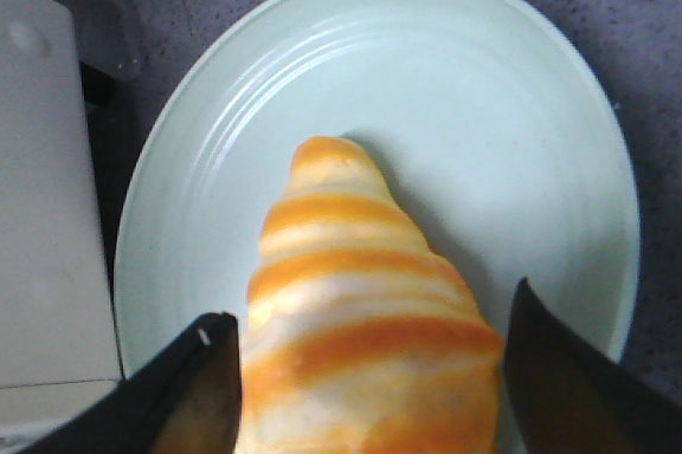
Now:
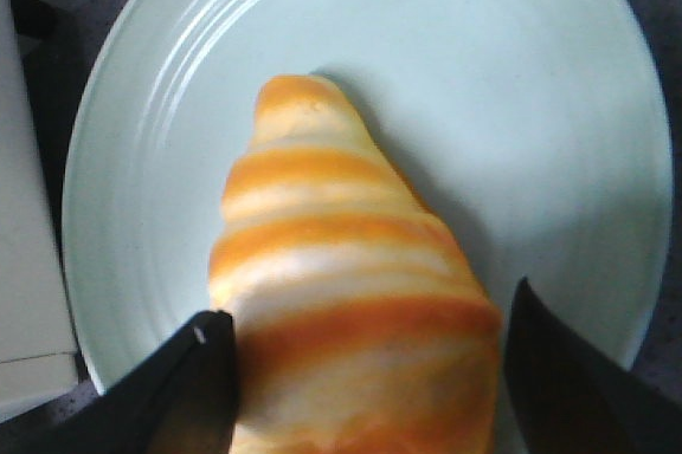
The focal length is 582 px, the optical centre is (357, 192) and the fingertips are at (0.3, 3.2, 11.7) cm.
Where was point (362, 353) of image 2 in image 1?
[389, 363]
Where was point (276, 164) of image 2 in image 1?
[312, 206]
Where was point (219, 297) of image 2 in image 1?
[259, 316]
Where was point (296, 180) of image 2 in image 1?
[330, 219]
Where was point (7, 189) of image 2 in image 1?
[72, 233]
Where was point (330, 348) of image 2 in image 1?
[363, 357]
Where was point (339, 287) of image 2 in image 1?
[370, 307]
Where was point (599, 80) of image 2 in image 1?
[581, 147]
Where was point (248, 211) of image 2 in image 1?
[287, 243]
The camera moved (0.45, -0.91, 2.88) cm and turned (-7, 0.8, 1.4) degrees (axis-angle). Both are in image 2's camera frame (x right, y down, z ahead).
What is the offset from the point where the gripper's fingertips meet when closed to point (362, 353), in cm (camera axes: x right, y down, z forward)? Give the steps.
Same point in image 1: (389, 363)
Lens distortion: small
Corrected for the turn = (389, 363) rotated by (7, -0.8, -1.4) degrees = (383, 287)
Shift in y = 287 - 353 = -66 px
Pixels from centre = 287 - 192 = 95 px
Depth = (focal length * move down - pixels from centre * move ahead) / shift = (582 * (-0.91) - 95 * 2.88) / (-66) = (-529.62 - 273.6) / (-66) = -803.22 / (-66) = 12.2 cm
Right of the camera = (x - centre x) * depth / focal length = (362 - 357) * 12.2 / 582 = 0.1 cm
Down from the camera = (y - centre y) * depth / focal length = (353 - 192) * 12.2 / 582 = 3.4 cm
From the fingertips = (right, down, depth) - fingertips = (0.1, 3.4, 12.2) - (0.3, 3.2, 11.7) = (-0.2, 0.2, 0.5) cm
Between the fingers? yes
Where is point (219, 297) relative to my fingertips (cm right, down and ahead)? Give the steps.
Same point in image 1: (259, 316)
Lens distortion: small
Corrected for the turn = (259, 316) rotated by (7, -0.8, -1.4) degrees = (255, 246)
Shift in y = 246 - 297 = -51 px
Pixels from centre = 246 - 192 = 54 px
Depth = (focal length * move down - pixels from centre * move ahead) / shift = (582 * (-0.91) - 54 * 2.88) / (-51) = (-529.62 - 155.52) / (-51) = -685.14 / (-51) = 13.4 cm
Right of the camera = (x - centre x) * depth / focal length = (219 - 357) * 13.4 / 582 = -3.2 cm
Down from the camera = (y - centre y) * depth / focal length = (297 - 192) * 13.4 / 582 = 2.4 cm
From the fingertips = (right, down, depth) - fingertips = (-3.2, 2.4, 13.4) - (0.3, 3.2, 11.7) = (-3.5, -0.8, 1.7) cm
Between the fingers? no
